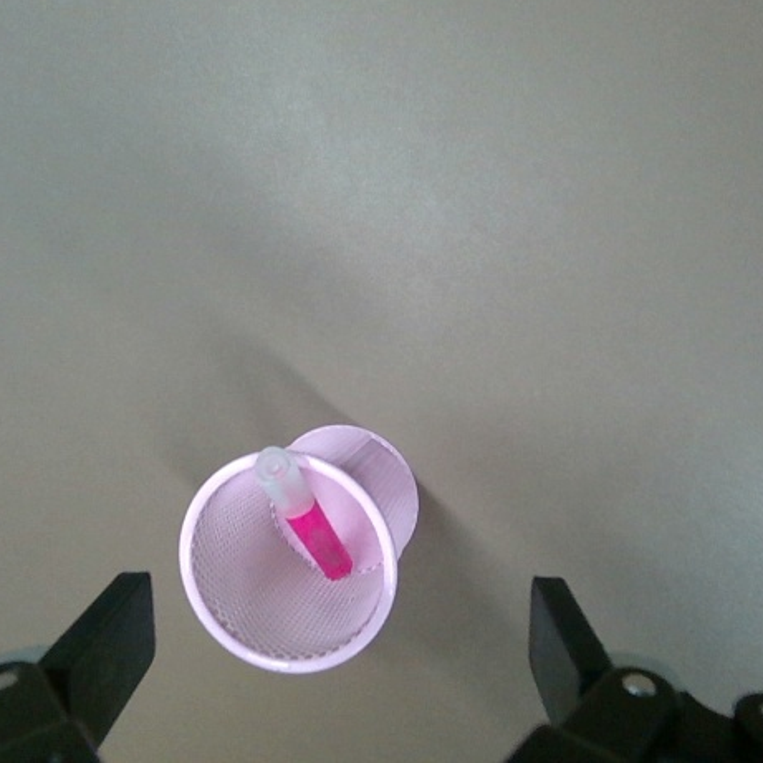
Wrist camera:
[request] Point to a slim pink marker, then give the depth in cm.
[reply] (307, 523), 26.8 centimetres
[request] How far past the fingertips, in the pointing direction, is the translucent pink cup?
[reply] 10.9 centimetres more.
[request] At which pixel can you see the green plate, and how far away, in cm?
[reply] I'd need a view that shows the green plate, and this one doesn't.
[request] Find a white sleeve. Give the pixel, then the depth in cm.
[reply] I can't see the white sleeve here.
